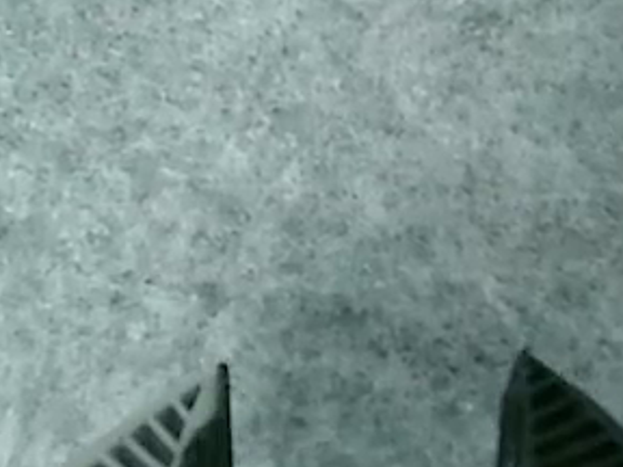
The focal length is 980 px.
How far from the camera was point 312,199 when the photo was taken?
125mm

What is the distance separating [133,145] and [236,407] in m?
0.04

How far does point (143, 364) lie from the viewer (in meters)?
0.12

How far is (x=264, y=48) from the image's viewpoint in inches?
4.91

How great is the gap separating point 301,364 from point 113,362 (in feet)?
0.08

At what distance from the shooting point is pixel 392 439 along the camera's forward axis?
0.415ft

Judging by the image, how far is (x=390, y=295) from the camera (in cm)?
12.6

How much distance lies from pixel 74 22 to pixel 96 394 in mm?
47

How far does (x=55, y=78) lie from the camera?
12.3 centimetres

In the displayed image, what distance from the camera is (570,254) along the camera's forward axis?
0.13 metres

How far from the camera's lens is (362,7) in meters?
0.12

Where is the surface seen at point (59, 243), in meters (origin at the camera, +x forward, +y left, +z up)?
(0.124, 0.032, -0.001)

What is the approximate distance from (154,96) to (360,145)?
0.088 ft

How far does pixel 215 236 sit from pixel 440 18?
0.04 m

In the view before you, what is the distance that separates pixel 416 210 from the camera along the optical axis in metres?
0.13

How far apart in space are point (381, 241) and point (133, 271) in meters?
0.03

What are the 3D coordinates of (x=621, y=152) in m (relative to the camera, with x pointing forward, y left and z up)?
(0.128, -0.040, 0.011)

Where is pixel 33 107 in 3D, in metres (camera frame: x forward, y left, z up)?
(0.123, 0.035, 0.016)
